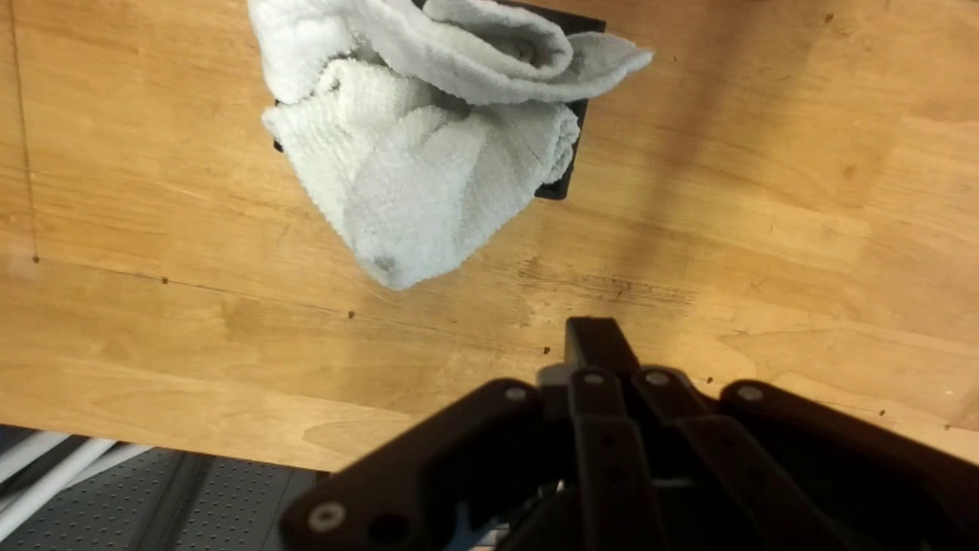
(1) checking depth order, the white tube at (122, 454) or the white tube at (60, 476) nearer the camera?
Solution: The white tube at (60, 476) is closest.
